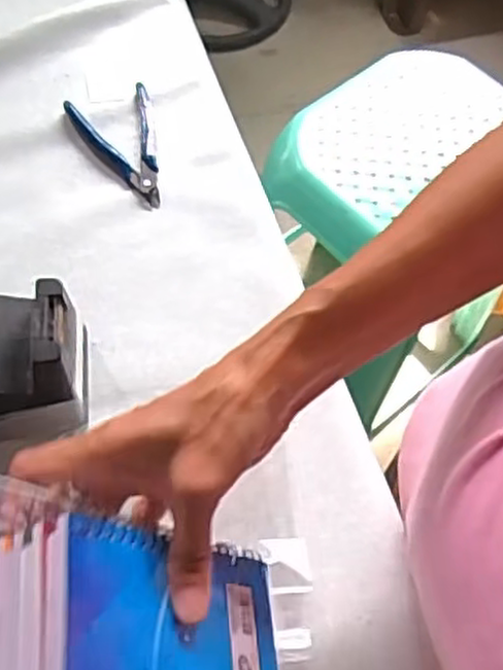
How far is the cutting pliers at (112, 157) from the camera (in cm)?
59.7
